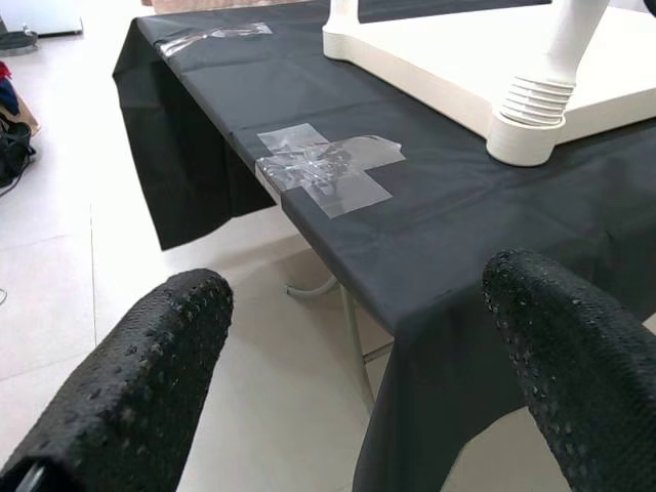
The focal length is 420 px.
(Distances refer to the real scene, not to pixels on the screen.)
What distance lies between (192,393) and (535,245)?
237 millimetres

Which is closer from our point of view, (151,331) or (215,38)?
(151,331)

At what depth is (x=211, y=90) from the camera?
18.42 inches

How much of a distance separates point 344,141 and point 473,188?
119 mm

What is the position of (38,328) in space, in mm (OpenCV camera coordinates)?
(-753, 209, 1063)

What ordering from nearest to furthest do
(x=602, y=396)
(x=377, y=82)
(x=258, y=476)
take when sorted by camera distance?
(x=602, y=396), (x=377, y=82), (x=258, y=476)

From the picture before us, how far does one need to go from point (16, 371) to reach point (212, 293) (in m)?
1.165

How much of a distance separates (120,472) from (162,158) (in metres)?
0.972

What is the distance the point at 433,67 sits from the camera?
43.9cm

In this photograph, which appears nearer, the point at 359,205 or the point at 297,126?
the point at 359,205

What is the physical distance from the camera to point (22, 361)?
992 mm

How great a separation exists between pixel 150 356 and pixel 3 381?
1179 millimetres

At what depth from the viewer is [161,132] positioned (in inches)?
35.28

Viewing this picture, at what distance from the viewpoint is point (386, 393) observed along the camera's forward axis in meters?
0.244

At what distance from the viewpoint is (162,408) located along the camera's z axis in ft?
0.218

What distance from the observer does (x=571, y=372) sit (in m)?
0.072

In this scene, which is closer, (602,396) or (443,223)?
(602,396)

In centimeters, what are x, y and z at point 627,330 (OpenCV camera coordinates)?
(4.7, 1.3, 6.6)

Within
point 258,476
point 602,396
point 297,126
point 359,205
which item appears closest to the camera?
point 602,396

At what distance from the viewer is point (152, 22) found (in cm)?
71.8

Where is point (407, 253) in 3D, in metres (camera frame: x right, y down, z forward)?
(0.045, 0.004, 0.250)

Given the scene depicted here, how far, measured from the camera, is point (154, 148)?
0.913 meters

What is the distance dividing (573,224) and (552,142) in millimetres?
88
